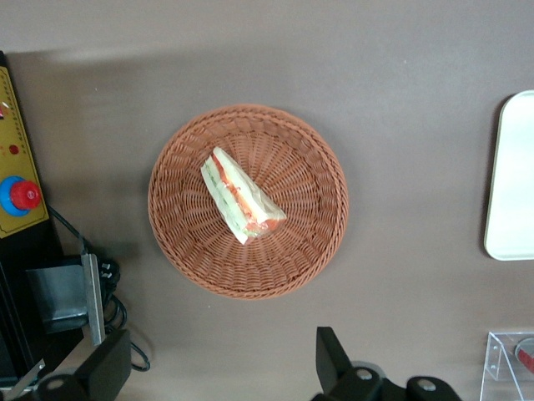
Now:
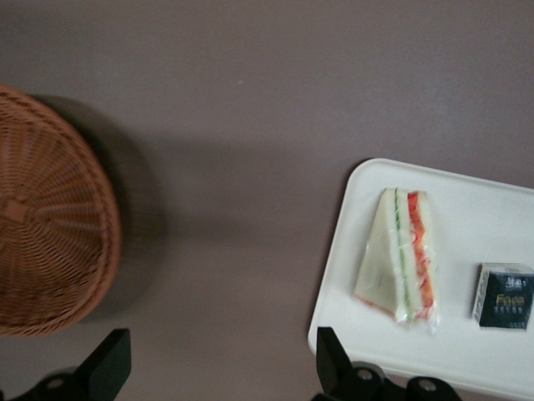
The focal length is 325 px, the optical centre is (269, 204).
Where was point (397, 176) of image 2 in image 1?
out of view
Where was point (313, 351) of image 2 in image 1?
[492, 255]
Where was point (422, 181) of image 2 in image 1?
out of view
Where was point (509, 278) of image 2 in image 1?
out of view
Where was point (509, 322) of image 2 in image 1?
out of view
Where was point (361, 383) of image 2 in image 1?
on the gripper
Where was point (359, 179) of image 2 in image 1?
[510, 111]
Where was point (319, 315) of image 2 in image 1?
[491, 225]
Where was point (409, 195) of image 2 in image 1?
out of view
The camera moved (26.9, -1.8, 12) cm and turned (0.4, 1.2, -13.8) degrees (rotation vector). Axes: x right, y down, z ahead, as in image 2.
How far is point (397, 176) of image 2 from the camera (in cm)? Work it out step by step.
Same point in image 1: out of view, so can't triangulate
Depth by eye ≈ 37.5 cm
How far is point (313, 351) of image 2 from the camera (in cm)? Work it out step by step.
Same point in image 1: (492, 255)
Lens distortion: small
With the camera's turn undone = (492, 255) rotated by (-0.4, -1.2, 13.8) degrees = (464, 307)
Disparity in x = 464 - 313 = 151 px
Pixels from centre = 464 - 269 = 195 px
Depth = (focal length * move right - pixels from centre * move ahead) / disparity = (325 * 26.9 - 195 * 12) / 151 = (8742.5 - 2340) / 151 = 6402.5 / 151 = 42.4 cm
